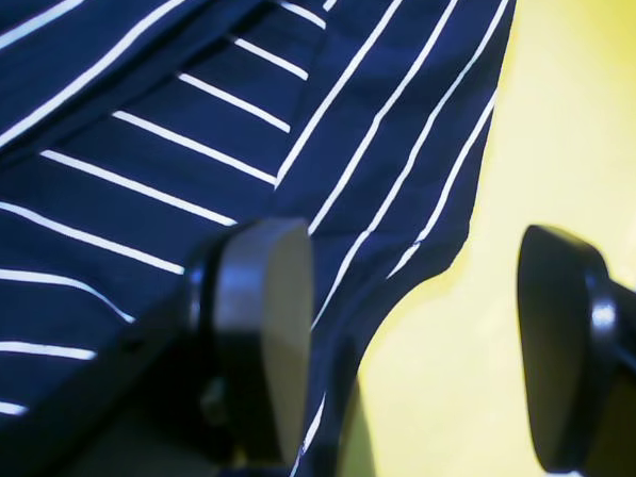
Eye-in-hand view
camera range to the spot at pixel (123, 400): 2.9 in
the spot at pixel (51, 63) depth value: 9.7 in
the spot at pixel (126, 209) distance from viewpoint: 10.1 in
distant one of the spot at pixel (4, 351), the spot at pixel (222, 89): The spot at pixel (222, 89)
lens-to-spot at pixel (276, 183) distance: 11.1 in
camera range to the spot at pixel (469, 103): 12.8 in
